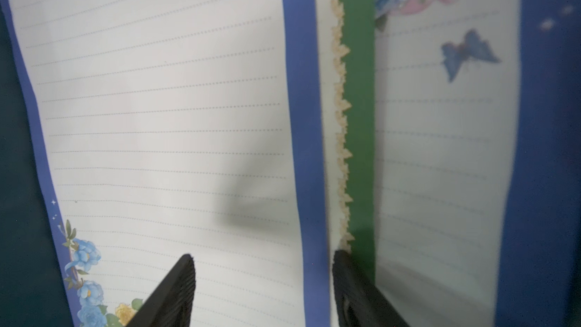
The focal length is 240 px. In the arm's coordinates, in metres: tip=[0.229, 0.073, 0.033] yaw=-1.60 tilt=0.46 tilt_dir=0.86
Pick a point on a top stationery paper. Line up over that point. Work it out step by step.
Top stationery paper: pixel (160, 89)
Where the gripper would land: (268, 254)
Gap right in the image ≈ -0.051 m
Gap up in the image ≈ 0.065 m
Image right, in the arm's axes = (cos(yaw), sin(yaw)) = (cos(-1.60), sin(-1.60)) = (-0.029, -1.000)
Image up, in the arm's axes = (-sin(yaw), cos(yaw)) = (1.000, -0.029)
Move = gap right · image right + gap up · image up = -0.051 · (-0.029, -1.000) + 0.065 · (1.000, -0.029) = (0.066, 0.049) m
New position = tip + move = (0.229, 0.073) + (0.066, 0.049) = (0.295, 0.122) m
Distance to move = √(0.066² + 0.049²) = 0.082 m
Lined up already (within 0.02 m)? 0.082 ≥ 0.02, so no
